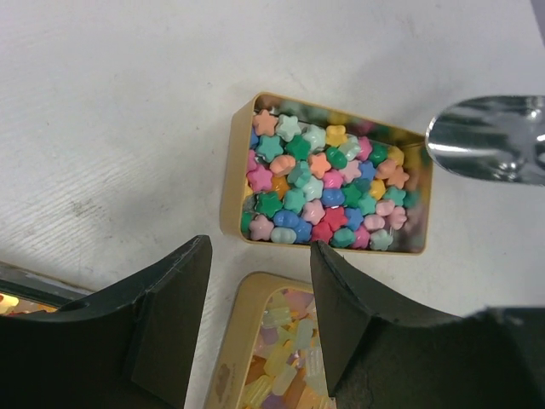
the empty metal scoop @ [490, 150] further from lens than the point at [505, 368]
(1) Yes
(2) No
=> 1
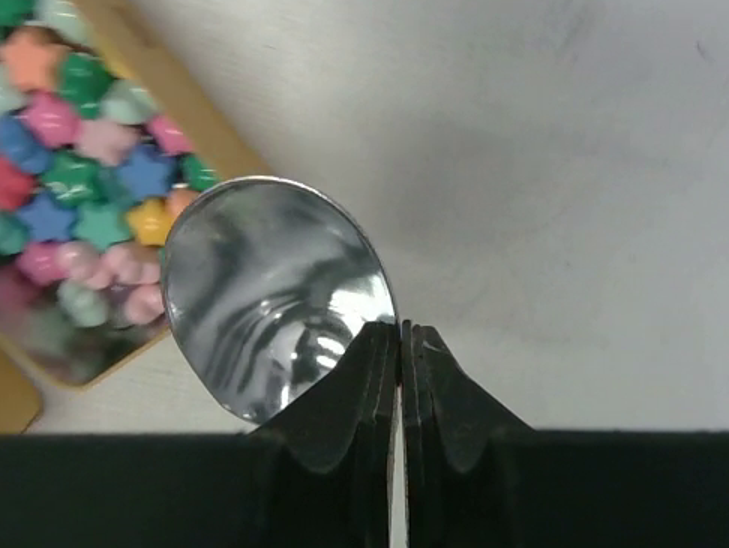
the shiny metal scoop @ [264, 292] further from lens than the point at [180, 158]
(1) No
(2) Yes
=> 1
